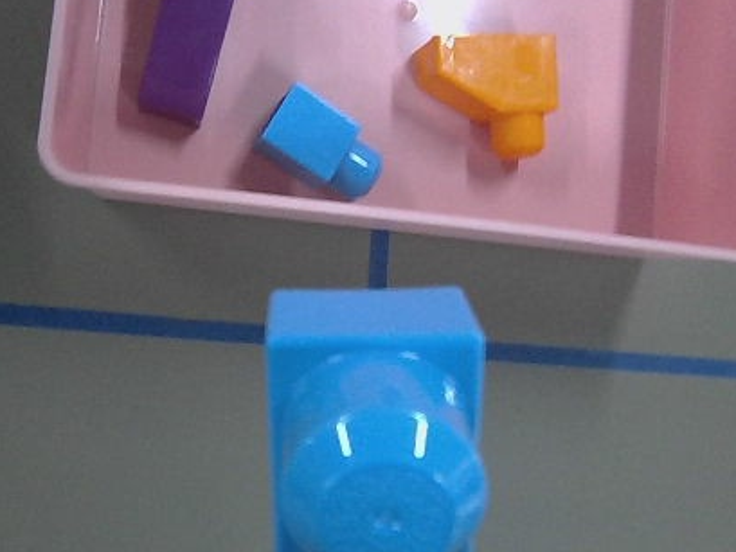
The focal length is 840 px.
line length pixel (283, 533) to pixel (385, 148) (inches): 12.4
line length pixel (434, 373) to pixel (330, 338) (inches): 0.6
line length pixel (400, 72) to pixel (72, 367) (inches): 8.7
camera range to pixel (434, 373) (inches): 4.9
